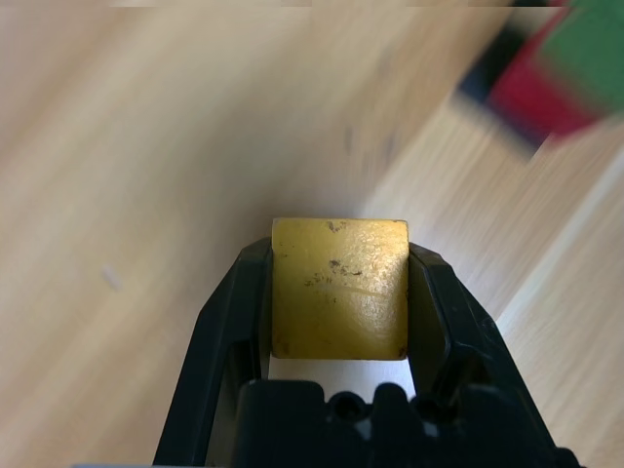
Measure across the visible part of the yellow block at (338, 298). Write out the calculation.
True size ~ 3.9 cm
Edges: (338, 359), (340, 219)
Apparent size = sqrt((340 - 338)**2 + (359 - 219)**2) = 140 px
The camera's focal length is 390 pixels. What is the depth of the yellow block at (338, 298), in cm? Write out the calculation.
Depth = focal length * true size / apparent size = 390 * 3.9 / 140 = 10.9 cm
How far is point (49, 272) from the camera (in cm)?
16.2
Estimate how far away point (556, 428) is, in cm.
15.5
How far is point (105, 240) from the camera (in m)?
0.16
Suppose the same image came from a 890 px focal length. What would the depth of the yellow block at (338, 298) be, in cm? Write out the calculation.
Depth = focal length * true size / apparent size = 890 * 3.9 / 140 = 24.8 cm
